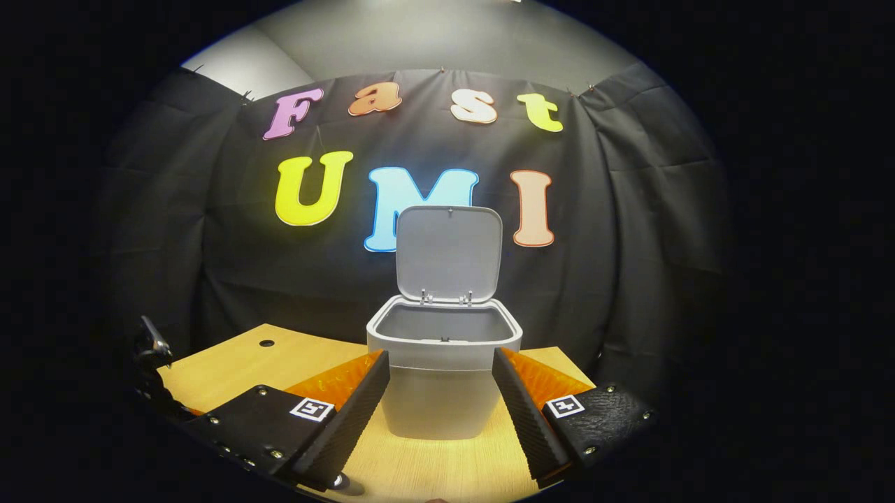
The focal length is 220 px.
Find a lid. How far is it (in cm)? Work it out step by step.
Location: (449, 235)
Opposite edges: (396, 253), (500, 255)
Apparent span = √((500 − 396)² + (255 − 253)²) = 104 px
Real span ≈ 20.7 cm
Distance from the camera = focal length × real span ÷ apparent span = 220 × 20.7 ÷ 104 = 43.8 cm
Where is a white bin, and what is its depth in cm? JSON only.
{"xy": [439, 327], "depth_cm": 44.3}
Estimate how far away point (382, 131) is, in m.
0.660
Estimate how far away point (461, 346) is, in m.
0.230
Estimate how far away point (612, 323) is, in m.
0.691
